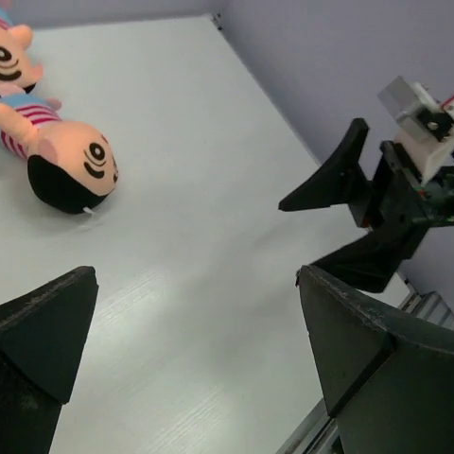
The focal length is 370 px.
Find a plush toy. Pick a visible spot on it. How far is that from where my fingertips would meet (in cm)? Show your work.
Where the fingertips would meet: pixel (196, 272), depth ≈ 14.9 cm
Plush toy: pixel (73, 172), depth ≈ 38.7 cm
Forward = object depth − fingertip depth = 38.7 − 14.9 = 23.8 cm
Right of the fingertips ≈ -13.9 cm
Down from the fingertips ≈ -7.9 cm
Total distance = √(forward² + right² + down²) = √(23.8² + (-13.9)² + (-7.9)²) = 28.7 cm
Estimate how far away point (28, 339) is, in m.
0.10
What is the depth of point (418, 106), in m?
0.27
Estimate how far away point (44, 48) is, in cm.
56.5
